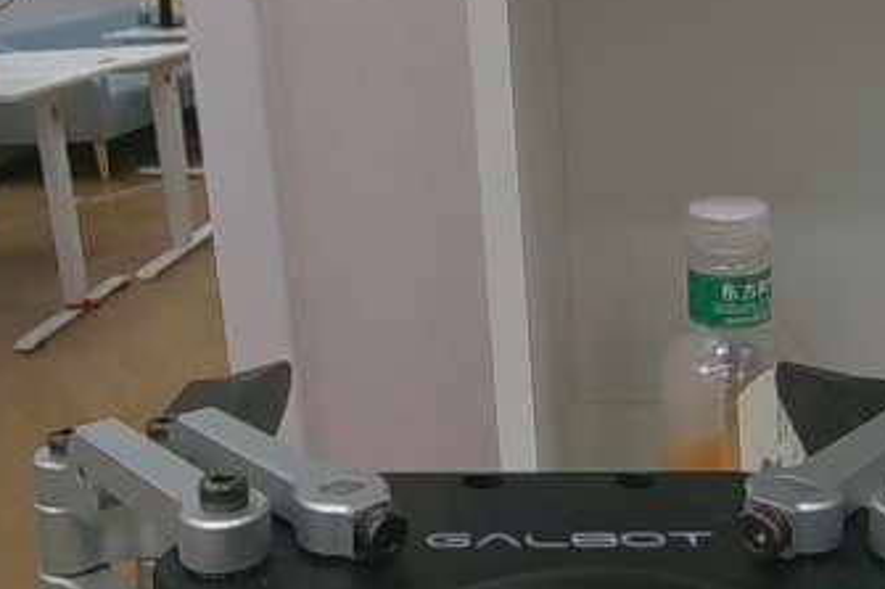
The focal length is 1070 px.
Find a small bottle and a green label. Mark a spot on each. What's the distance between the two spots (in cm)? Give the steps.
Small bottle: at (717, 360), depth: about 51.0 cm
Green label: at (727, 302), depth: about 50.5 cm
Offset across the image: about 2.9 cm
Depth offset = 51.0 - 50.5 = 0.5 cm
Distance = sqrt(offset across the image^2 + depth offset^2) = sqrt(2.9^2 + 0.5^2) = 2.9 cm
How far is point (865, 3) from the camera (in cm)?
67.6
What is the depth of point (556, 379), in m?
0.659
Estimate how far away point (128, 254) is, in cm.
355.2
